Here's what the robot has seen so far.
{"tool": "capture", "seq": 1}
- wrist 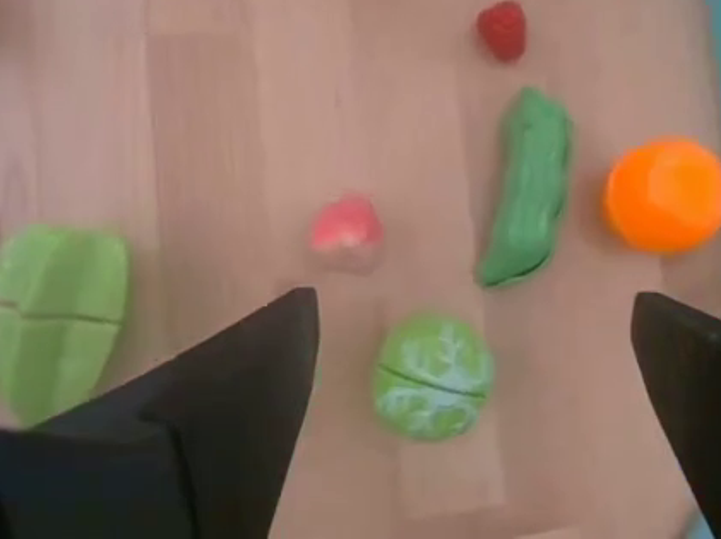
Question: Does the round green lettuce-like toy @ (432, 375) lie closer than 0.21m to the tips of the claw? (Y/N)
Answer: Y

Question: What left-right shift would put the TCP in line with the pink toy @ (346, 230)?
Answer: left: 0.046m

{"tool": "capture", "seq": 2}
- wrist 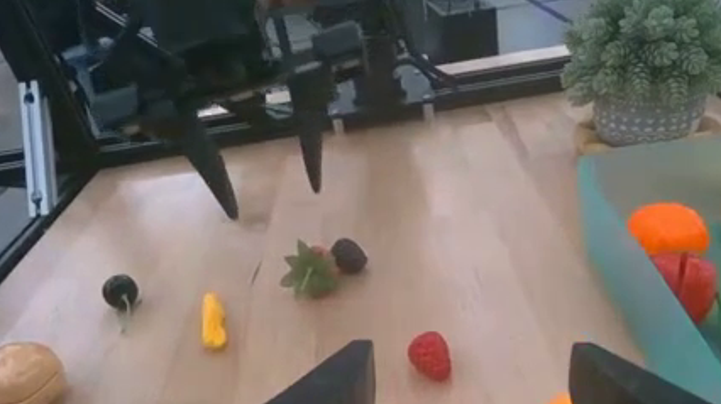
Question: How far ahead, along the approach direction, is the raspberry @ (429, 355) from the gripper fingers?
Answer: 0.181m

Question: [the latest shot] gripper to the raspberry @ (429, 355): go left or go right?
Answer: left

